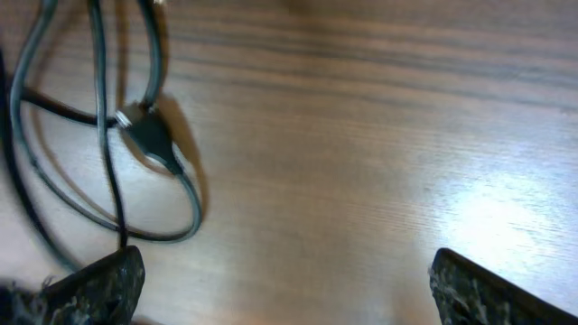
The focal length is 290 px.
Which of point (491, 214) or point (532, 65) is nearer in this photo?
point (532, 65)

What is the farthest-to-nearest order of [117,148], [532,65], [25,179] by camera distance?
[25,179]
[117,148]
[532,65]

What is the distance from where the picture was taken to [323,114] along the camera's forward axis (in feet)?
0.526

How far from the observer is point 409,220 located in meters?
0.181

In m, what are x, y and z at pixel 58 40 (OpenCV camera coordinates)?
(-0.140, -0.074, 0.178)

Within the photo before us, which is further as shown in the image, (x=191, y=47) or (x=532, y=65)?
(x=191, y=47)

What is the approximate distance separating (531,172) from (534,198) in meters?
0.017

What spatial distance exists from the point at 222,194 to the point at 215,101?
0.069 meters

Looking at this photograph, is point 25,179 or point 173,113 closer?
point 173,113

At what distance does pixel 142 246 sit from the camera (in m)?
0.268

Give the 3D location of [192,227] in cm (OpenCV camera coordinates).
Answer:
(-7.5, 5.3, 23.4)

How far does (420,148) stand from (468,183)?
34mm

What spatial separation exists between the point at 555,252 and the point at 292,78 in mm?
181

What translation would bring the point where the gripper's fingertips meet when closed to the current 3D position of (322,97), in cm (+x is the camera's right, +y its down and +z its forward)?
(2.0, -6.8, 6.1)

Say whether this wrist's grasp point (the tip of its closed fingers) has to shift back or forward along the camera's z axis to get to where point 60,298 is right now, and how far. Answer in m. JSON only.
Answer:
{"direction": "back", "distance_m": 0.033}

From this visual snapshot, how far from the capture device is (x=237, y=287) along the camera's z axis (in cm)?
26.4

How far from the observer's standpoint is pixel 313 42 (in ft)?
0.468

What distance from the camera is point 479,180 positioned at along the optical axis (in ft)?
0.516

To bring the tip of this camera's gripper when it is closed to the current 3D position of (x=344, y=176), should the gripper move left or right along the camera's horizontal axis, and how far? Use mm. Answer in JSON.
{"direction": "right", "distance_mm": 35}

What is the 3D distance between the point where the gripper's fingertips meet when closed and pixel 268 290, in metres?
0.178

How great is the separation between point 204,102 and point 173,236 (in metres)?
0.132

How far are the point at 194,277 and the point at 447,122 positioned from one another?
0.245 meters

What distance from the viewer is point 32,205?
0.914ft

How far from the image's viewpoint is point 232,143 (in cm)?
18.5

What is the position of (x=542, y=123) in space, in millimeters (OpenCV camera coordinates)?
(120, -18, 136)

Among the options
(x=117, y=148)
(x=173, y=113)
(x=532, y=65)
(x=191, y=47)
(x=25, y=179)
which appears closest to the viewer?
(x=532, y=65)

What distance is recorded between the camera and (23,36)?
0.182m
